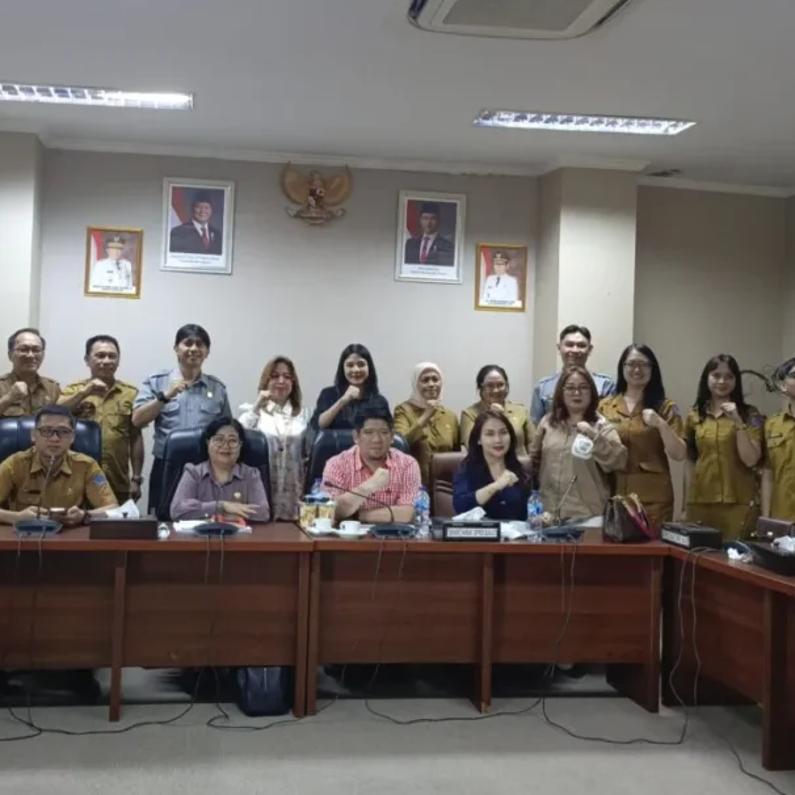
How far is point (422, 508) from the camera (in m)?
4.358
